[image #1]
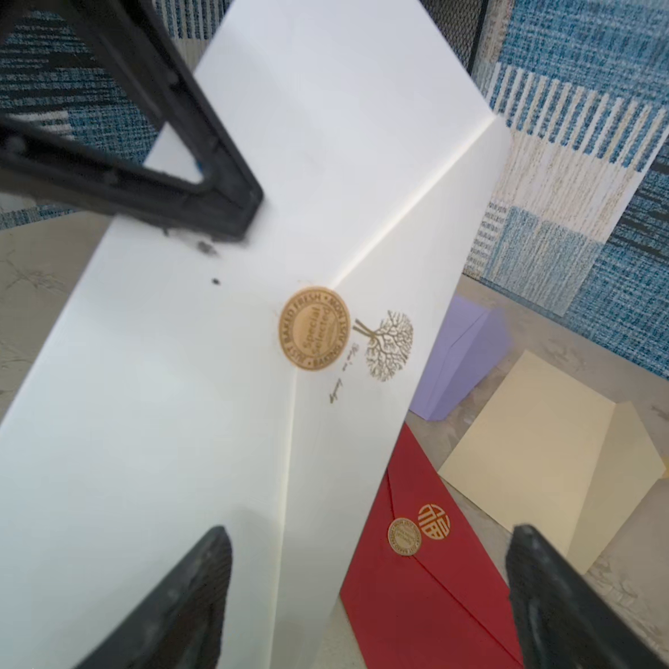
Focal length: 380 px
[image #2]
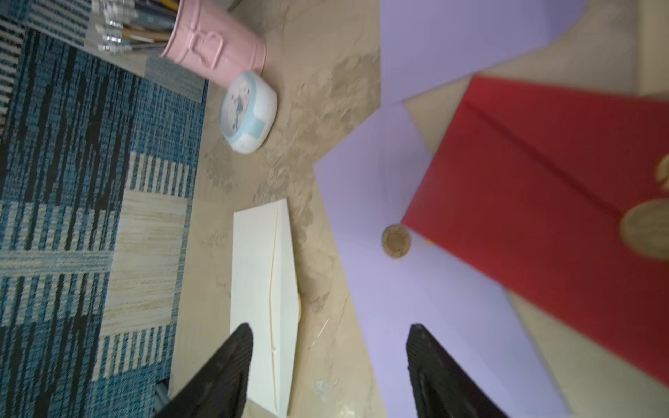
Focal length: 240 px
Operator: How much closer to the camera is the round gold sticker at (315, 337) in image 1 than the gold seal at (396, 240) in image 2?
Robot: 58 mm
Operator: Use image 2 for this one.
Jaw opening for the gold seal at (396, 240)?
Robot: About 23 mm
